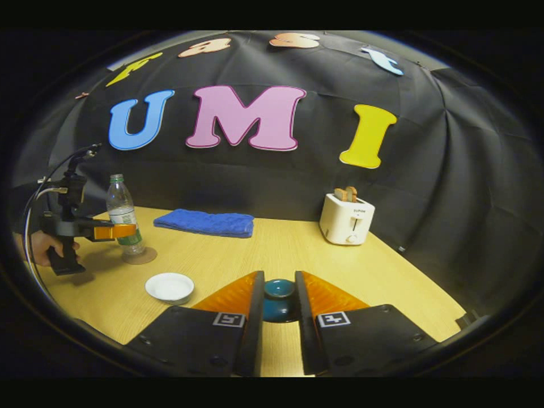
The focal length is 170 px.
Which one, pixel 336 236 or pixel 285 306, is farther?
pixel 336 236

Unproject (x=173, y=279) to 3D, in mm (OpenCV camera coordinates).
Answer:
(-175, 144, 232)

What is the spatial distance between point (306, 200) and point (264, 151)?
0.838ft

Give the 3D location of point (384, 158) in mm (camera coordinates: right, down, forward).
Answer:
(436, -216, 537)

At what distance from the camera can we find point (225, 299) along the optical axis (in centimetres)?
8.8

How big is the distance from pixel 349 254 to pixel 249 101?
0.61 metres

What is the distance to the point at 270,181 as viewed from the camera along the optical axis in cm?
60.1

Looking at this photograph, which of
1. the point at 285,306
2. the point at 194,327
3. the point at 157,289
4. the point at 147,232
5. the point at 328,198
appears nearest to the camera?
the point at 194,327

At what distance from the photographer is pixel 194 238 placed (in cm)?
45.9

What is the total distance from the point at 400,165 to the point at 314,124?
0.41m

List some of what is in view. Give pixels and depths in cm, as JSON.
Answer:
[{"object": "dark blue teacup lid", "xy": [278, 300], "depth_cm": 10.7}, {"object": "white teacup", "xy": [169, 287], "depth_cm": 21.7}]

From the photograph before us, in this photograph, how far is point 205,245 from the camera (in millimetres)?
430

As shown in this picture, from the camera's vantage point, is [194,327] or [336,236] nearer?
[194,327]

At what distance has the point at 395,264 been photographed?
35.3 cm

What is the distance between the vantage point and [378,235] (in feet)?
2.23

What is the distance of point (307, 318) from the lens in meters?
0.07

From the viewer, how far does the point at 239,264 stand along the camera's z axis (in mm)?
361

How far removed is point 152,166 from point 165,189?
13.3 cm
